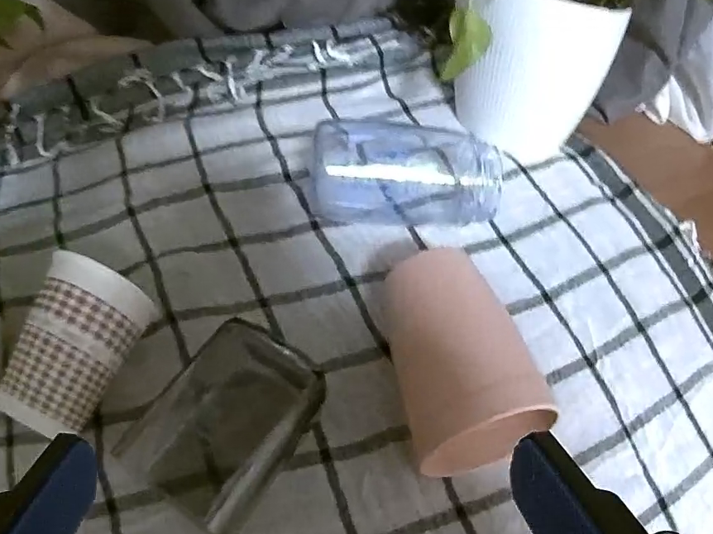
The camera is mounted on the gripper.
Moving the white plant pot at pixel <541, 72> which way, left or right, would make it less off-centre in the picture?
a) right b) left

b

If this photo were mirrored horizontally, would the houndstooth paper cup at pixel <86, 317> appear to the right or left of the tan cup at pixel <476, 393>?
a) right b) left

a

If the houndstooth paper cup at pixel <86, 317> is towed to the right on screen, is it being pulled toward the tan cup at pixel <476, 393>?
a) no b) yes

b

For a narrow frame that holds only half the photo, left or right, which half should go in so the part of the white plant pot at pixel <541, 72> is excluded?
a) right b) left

b

